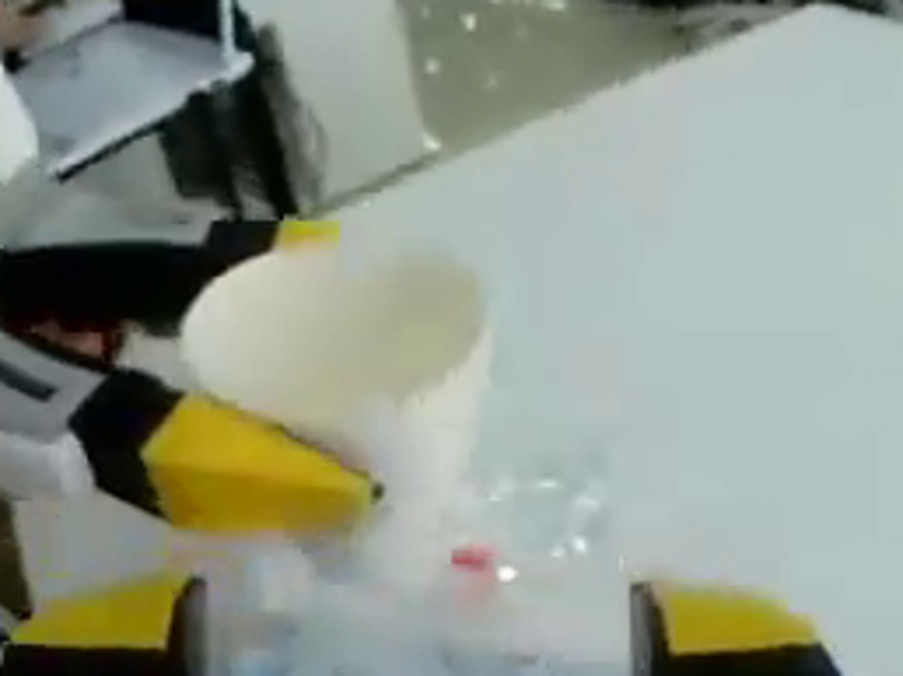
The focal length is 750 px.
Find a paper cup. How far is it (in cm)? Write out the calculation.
Position in the image: (362, 348)
Edge pixels: (226, 401), (478, 420)
Apparent size = √((478 - 226)² + (420 - 401)²) = 253 px
True size ≈ 5.7 cm
Depth = focal length × true size / apparent size = 750 × 5.7 / 253 = 16.9 cm
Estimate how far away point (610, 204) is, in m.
0.616
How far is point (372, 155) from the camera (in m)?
2.233
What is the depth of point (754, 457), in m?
0.373
